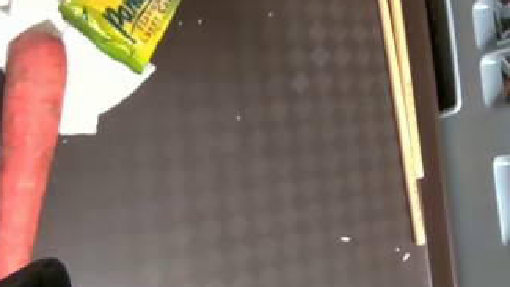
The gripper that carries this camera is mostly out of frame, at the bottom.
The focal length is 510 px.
Check whether the brown tray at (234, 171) sits less than 4.2 inches away from the jaw tips.
[1] No [2] Yes
1
How far is the carrot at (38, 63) displaced sideways from the gripper fingers?
[1] right: 5 inches [2] left: 5 inches
2
